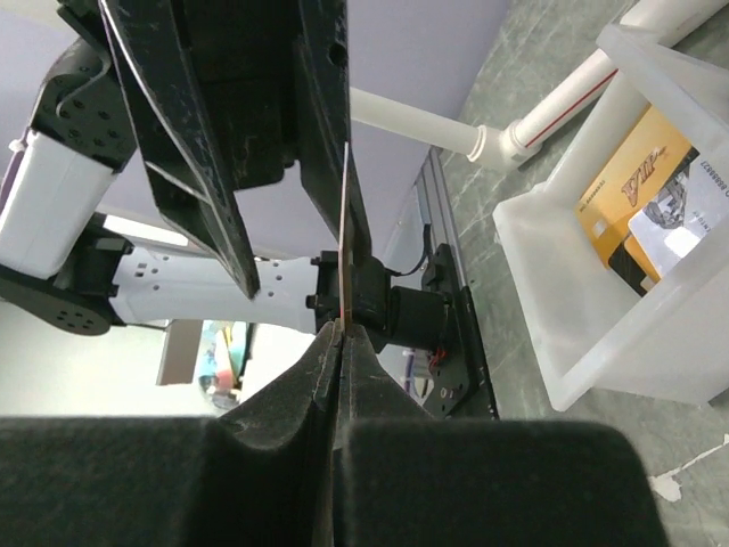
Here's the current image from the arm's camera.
Q1. Who's closer to the camera, pixel [383, 124] or pixel [556, 212]?
a. pixel [556, 212] b. pixel [383, 124]
A1. a

Q2. Distance of pixel [191, 222] from the lens?
a. 13.1 centimetres b. 20.4 centimetres
A2. b

Q3. What depth does the camera see pixel [114, 90] at?
a. 39.9 centimetres b. 18.1 centimetres c. 26.9 centimetres d. 59.2 centimetres
A3. c

Q4. In this picture, how far from the camera is pixel [443, 198]?
a. 105.9 centimetres b. 63.9 centimetres
A4. b

Q5. distance from pixel [556, 212] to pixel [191, 222]?
a. 81.7 centimetres b. 12.1 centimetres c. 43.3 centimetres d. 22.9 centimetres
A5. d

Q6. Pixel [114, 90] from pixel [508, 137], distance?
a. 68.2 centimetres b. 20.1 centimetres c. 45.4 centimetres d. 30.2 centimetres
A6. d

Q7. What is the Euclidean distance between pixel [383, 124] and pixel [443, 198]?
a. 23.1 centimetres b. 43.5 centimetres c. 153.9 centimetres d. 81.8 centimetres
A7. a

